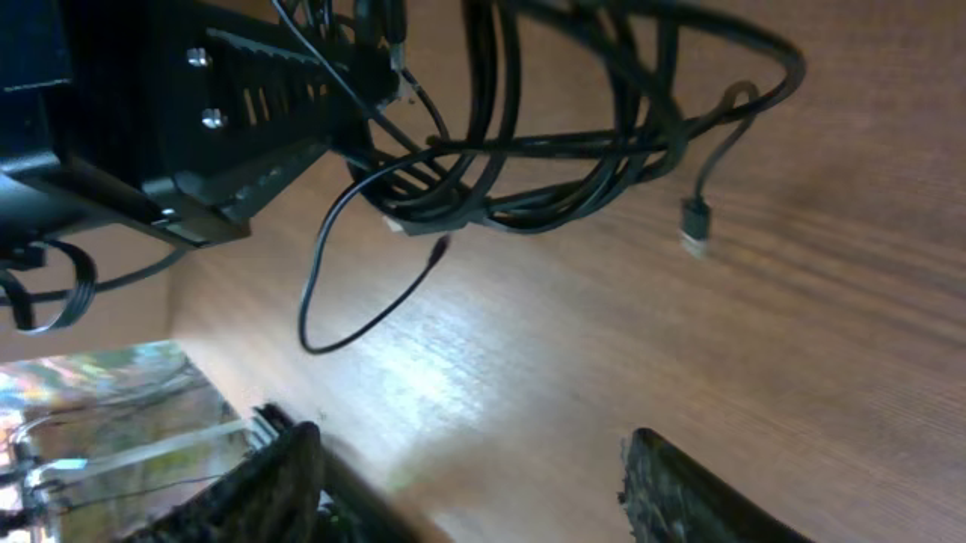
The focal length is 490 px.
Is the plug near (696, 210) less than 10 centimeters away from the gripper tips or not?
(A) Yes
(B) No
(B)
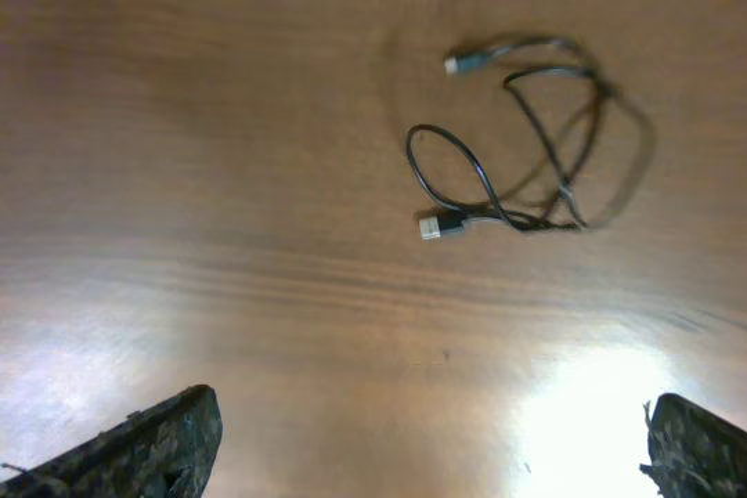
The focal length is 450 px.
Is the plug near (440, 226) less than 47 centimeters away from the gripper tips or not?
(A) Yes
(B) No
(A)
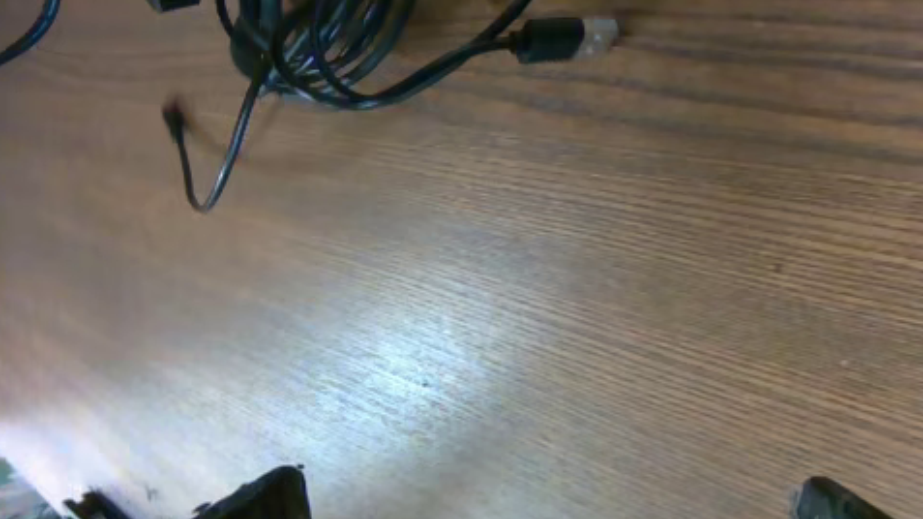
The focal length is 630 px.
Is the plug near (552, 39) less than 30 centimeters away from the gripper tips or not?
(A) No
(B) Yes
(B)
